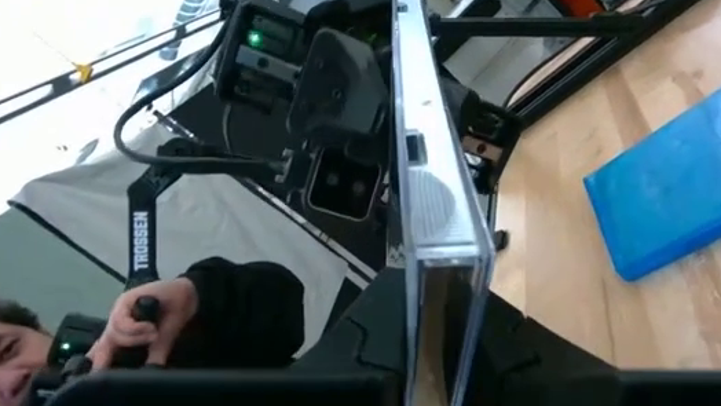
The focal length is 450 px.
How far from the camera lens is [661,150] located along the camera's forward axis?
13.92 inches

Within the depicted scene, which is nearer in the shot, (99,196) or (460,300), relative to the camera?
(460,300)

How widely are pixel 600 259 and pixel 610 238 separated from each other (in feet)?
0.060

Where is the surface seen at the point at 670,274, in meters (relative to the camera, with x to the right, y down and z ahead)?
(0.200, 0.046, 0.279)

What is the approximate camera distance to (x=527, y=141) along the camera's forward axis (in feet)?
1.977

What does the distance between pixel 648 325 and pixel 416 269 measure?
274 millimetres

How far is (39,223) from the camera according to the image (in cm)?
217.8

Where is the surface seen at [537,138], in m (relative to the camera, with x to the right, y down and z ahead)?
(0.235, -0.086, 0.585)

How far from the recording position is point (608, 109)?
1.587 ft

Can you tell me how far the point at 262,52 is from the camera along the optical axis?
248 millimetres

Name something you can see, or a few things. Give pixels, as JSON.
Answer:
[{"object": "dark jewel case", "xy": [429, 187]}, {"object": "person", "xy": [15, 337]}]

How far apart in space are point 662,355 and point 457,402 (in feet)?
0.776

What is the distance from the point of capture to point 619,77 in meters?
0.513

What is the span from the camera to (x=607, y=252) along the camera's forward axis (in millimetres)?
338

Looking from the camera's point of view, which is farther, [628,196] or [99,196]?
[99,196]

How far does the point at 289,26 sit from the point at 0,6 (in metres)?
3.454

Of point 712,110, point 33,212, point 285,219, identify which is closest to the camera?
point 712,110

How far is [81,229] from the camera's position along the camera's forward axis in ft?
7.461
